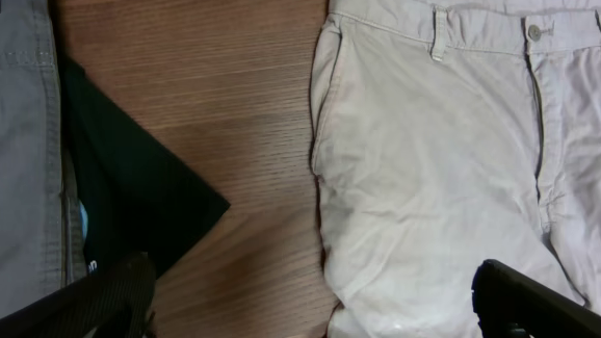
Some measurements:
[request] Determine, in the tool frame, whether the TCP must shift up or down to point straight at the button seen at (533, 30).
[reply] Go up.
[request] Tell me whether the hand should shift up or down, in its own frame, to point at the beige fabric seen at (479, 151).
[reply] You'd move down.
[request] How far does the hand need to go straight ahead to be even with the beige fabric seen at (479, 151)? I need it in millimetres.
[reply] Around 243 mm forward.
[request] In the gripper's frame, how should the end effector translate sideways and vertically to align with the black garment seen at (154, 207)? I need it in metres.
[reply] It's 0.145 m left and 0.105 m down.
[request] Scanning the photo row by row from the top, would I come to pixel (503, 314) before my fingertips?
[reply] No.
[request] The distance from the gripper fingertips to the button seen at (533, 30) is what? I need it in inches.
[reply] It measures 15.4 in.
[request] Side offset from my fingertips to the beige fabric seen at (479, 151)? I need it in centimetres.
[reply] Looks like 16.9 cm right.
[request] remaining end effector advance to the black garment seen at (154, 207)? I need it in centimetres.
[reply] 17.8 cm.
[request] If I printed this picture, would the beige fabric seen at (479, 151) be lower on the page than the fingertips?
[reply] No.
